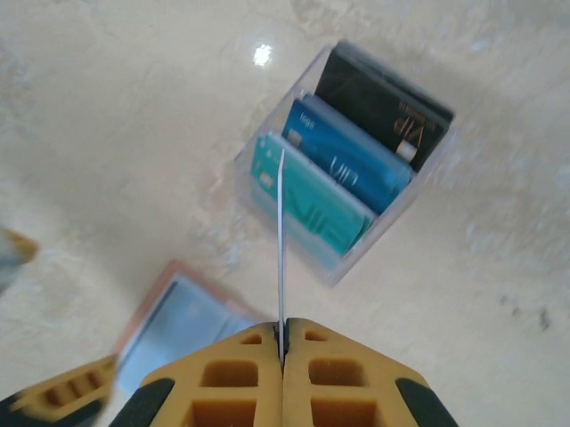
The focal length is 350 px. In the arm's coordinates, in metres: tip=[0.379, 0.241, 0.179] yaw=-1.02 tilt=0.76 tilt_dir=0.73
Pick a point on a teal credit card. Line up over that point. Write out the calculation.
Teal credit card: pixel (327, 211)
Spot straight below the gripper: (327, 321)
Error right in the picture ≈ 0.006 m
Error up in the picture ≈ 0.068 m
Picture right, in the arm's axes = (cos(yaw), sin(yaw)) = (cos(-1.02), sin(-1.02)) = (0.523, -0.852)
Picture up, in the arm's axes = (-sin(yaw), cos(yaw)) = (0.852, 0.523)
Move = error right × picture right + error up × picture up = 0.006 × (0.523, -0.852) + 0.068 × (0.852, 0.523) = (0.061, 0.030) m
Target = tip + move = (0.379, 0.241) + (0.061, 0.030) = (0.440, 0.271) m
Length of the move = √(0.061² + 0.030²) = 0.068 m
Already lined up (within 0.02 m)? 0.068 ≥ 0.02, so no
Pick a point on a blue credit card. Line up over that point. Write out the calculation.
Blue credit card: pixel (339, 147)
Spot straight below the gripper: (327, 321)
Error right in the picture ≈ 0.016 m
Error up in the picture ≈ 0.106 m
Picture right, in the arm's axes = (cos(yaw), sin(yaw)) = (cos(-1.02), sin(-1.02)) = (0.523, -0.852)
Picture up, in the arm's axes = (-sin(yaw), cos(yaw)) = (0.852, 0.523)
Move = error right × picture right + error up × picture up = 0.016 × (0.523, -0.852) + 0.106 × (0.852, 0.523) = (0.099, 0.042) m
Target = tip + move = (0.379, 0.241) + (0.099, 0.042) = (0.478, 0.283) m
Length of the move = √(0.099² + 0.042²) = 0.108 m
Already lined up (within 0.02 m)? 0.108 ≥ 0.02, so no
